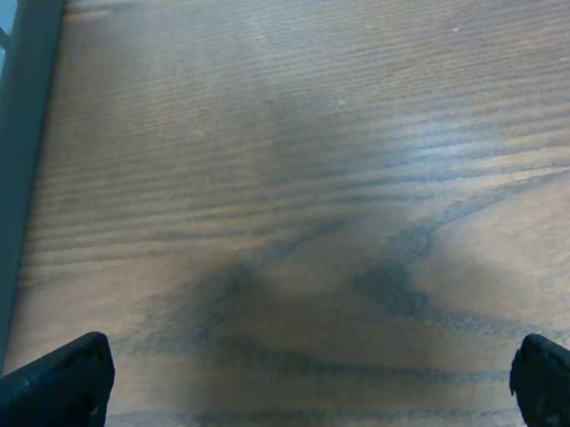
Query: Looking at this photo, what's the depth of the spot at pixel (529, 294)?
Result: 17.3 cm.
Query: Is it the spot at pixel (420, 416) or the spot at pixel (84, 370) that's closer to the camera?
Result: Should be the spot at pixel (84, 370).
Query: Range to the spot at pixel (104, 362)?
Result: It's about 9.8 cm away.
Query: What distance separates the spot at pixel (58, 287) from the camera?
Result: 21.5 cm.
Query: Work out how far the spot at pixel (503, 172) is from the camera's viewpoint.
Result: Looks like 19.5 cm.
